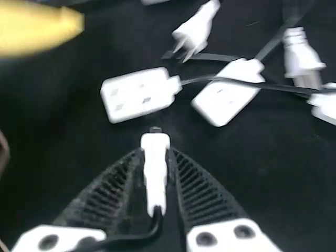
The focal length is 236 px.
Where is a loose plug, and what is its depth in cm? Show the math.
Pixel: (197, 28)
Opposite edges: (189, 19), (207, 38)
Size in the image = √((207 - 189)² + (38 - 19)²) = 26 px
Real size ≈ 2.1 cm
Distance from the camera = focal length · real size / size in the image = 236 · 2.1 / 26 = 19.1 cm
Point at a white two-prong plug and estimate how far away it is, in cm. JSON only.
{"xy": [156, 179], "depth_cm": 11.9}
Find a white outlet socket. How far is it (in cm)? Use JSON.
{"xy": [137, 94], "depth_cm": 17.9}
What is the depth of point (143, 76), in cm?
17.9
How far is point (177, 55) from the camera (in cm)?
19.3
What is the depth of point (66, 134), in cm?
19.0
